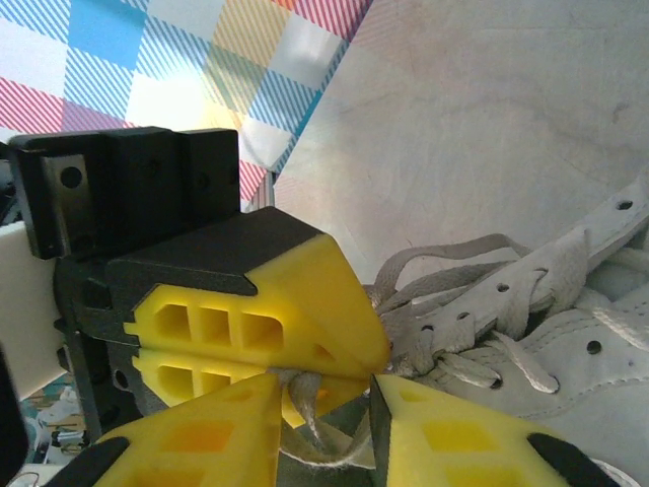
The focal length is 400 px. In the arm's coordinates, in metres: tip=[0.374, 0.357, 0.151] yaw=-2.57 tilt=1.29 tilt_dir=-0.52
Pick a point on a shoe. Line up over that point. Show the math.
Shoe: pixel (537, 337)
Where the gripper would land: (359, 399)
Error right in the picture ≈ 0.025 m
Error up in the picture ≈ 0.015 m
Picture right, in the arm's axes = (cos(yaw), sin(yaw)) = (cos(-2.57), sin(-2.57)) = (-0.841, -0.541)
Picture up, in the arm's axes = (-sin(yaw), cos(yaw)) = (0.541, -0.841)
Move = error right · picture right + error up · picture up = 0.025 · (-0.841, -0.541) + 0.015 · (0.541, -0.841) = (-0.013, -0.026) m
Goal = tip + move = (0.374, 0.357) + (-0.013, -0.026) = (0.361, 0.331) m
Length of the move = √((-0.013)² + (-0.026)²) = 0.029 m
Lined up before the move (within 0.02 m)? 0.029 ≥ 0.02, so no
